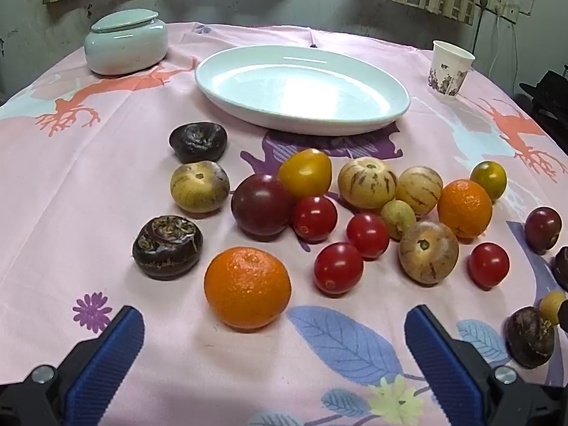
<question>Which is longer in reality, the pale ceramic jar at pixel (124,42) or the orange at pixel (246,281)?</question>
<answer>pale ceramic jar</answer>
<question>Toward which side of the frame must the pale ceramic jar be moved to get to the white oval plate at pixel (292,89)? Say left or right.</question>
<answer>right</answer>
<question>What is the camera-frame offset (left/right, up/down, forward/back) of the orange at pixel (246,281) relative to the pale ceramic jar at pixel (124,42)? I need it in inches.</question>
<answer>7.8 right, then 11.0 down, then 8.7 back</answer>
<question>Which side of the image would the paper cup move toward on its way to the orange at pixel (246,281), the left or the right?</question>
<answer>left</answer>
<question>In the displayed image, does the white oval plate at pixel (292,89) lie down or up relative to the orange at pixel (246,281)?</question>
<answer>up</answer>
